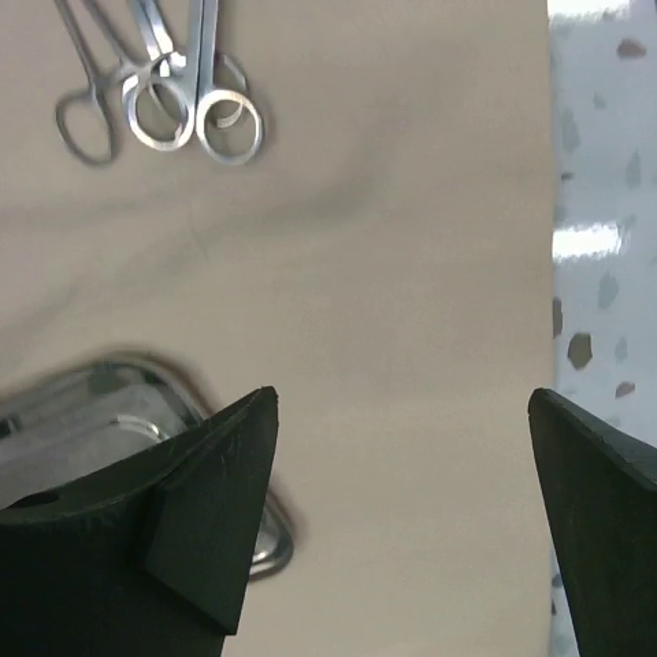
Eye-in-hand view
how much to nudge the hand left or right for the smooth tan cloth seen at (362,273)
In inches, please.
left 0.8

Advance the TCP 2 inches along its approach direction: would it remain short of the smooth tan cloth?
Yes

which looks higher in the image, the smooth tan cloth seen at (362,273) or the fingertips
The smooth tan cloth seen at (362,273)

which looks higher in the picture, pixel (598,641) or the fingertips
The fingertips

